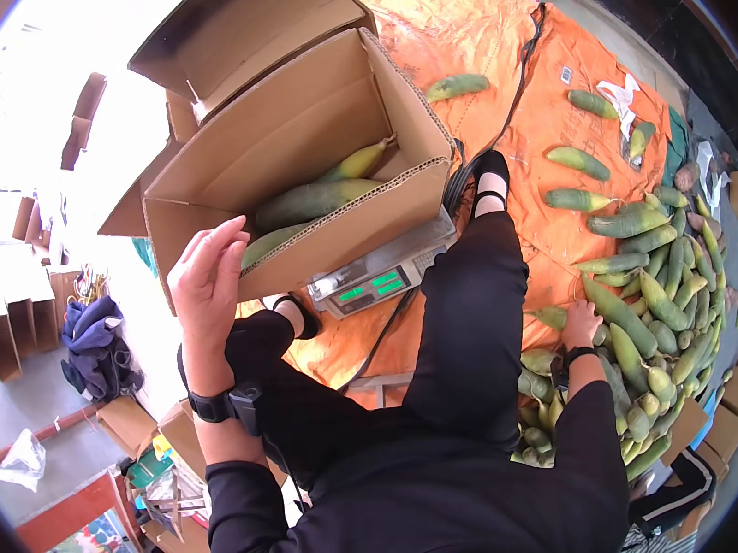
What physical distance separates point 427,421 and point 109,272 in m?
1.596

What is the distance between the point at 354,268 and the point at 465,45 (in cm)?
74.0

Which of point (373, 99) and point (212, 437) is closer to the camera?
point (212, 437)

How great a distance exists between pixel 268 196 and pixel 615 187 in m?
0.914

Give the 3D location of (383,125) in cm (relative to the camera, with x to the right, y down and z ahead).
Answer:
(2.7, -26.9, 45.4)

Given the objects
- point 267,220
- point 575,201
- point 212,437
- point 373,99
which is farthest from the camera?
point 575,201

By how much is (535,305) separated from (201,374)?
71.3cm

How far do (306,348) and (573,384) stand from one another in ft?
2.111

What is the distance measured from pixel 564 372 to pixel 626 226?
0.451 meters

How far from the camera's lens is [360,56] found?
0.259m

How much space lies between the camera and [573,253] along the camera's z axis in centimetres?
60.9

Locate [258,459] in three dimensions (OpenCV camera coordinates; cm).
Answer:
(-13.8, 23.1, 28.5)

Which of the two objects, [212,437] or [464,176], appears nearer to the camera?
[212,437]

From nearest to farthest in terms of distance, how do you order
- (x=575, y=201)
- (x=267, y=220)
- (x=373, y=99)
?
(x=373, y=99) < (x=267, y=220) < (x=575, y=201)

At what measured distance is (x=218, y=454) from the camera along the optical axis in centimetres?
25.2

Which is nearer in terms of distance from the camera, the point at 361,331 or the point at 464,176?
the point at 464,176

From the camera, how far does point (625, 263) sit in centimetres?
51.4

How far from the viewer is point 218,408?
0.247 metres

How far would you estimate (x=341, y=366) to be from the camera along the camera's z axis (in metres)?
0.732

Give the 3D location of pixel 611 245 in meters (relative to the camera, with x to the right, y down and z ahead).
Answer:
(0.685, -0.088, 0.581)

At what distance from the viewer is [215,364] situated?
0.778 feet

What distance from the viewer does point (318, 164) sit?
47.3 centimetres

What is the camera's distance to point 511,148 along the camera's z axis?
622 mm
